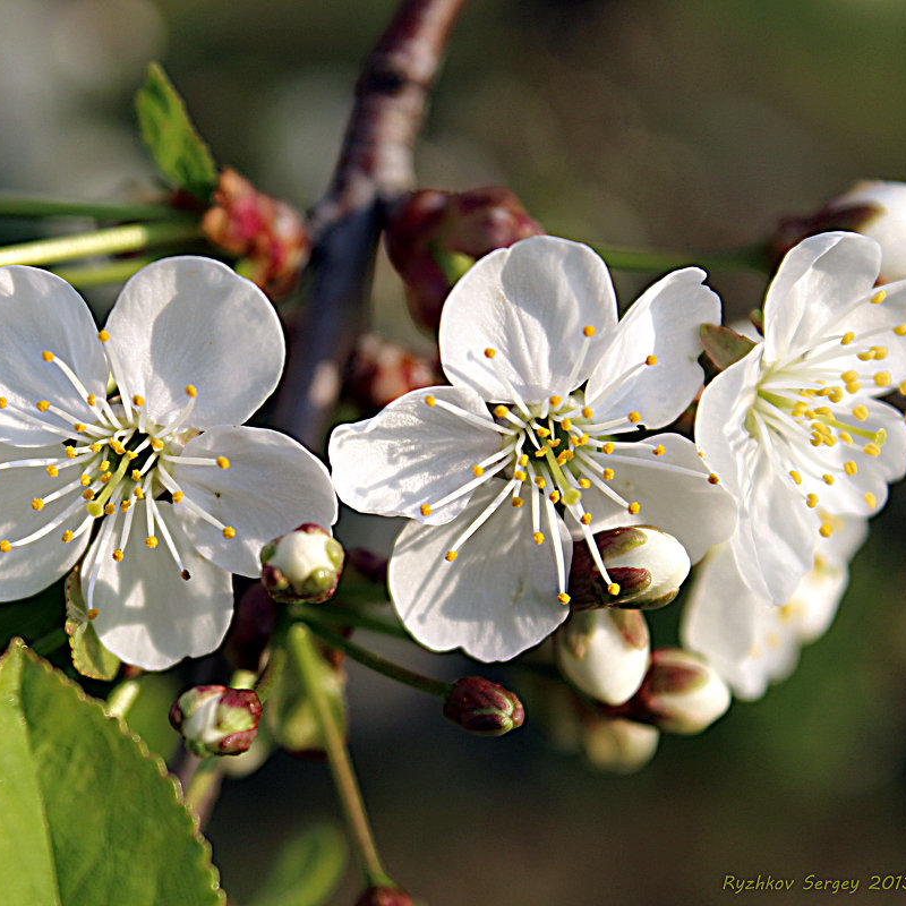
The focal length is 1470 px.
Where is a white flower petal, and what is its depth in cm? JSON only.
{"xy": [478, 584], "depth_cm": 10.1}
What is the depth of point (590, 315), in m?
0.10
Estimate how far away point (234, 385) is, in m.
0.10
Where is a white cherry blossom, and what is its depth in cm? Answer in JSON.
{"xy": [533, 444], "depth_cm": 10.5}
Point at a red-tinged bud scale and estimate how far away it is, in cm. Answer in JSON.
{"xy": [481, 707], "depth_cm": 9.9}
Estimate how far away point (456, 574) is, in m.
0.10
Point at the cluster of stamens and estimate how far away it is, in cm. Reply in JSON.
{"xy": [549, 461], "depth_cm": 10.1}
